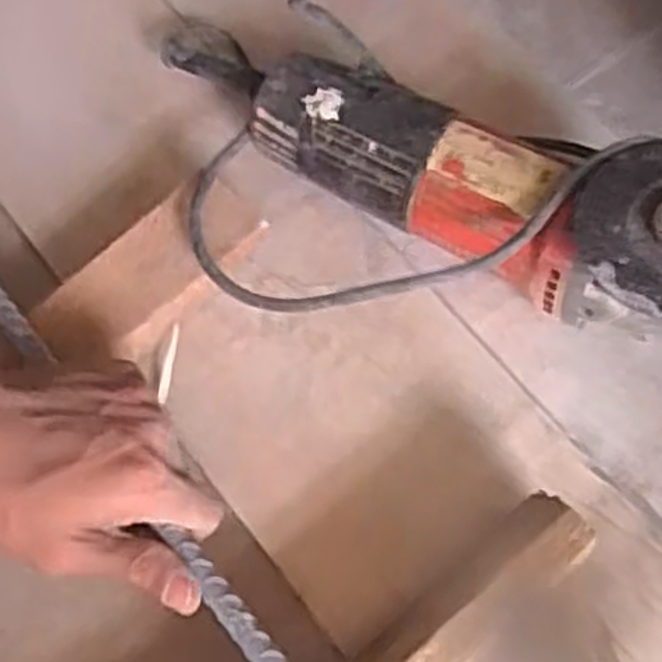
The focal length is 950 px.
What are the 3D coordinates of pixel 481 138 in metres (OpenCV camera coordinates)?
(0.073, -0.093, 0.464)

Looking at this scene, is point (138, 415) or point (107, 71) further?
point (107, 71)

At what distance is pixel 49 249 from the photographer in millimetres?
530

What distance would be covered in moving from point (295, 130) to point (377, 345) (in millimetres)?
114

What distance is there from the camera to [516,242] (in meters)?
0.425

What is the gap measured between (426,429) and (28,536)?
19.0cm

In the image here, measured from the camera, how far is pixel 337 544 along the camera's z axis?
1.439ft

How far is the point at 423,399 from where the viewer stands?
18.41 inches

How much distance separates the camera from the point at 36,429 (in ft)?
1.226

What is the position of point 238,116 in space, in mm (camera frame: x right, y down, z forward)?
(-52, -120, 552)

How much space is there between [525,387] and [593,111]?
190 millimetres

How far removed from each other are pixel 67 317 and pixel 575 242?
0.242 metres

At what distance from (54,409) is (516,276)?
217 mm

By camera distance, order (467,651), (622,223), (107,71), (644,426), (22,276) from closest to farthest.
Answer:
1. (467,651)
2. (622,223)
3. (644,426)
4. (22,276)
5. (107,71)

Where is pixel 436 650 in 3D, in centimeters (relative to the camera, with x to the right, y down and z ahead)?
(4.1, 12.4, 35.8)

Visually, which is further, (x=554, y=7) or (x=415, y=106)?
(x=554, y=7)

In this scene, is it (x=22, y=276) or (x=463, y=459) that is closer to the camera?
(x=463, y=459)

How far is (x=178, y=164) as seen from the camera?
0.541 m

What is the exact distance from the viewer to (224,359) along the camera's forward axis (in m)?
0.489

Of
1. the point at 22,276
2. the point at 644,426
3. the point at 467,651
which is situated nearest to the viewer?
the point at 467,651

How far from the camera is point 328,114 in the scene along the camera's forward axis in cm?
48.2

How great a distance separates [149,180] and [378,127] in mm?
142

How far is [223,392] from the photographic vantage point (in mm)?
482
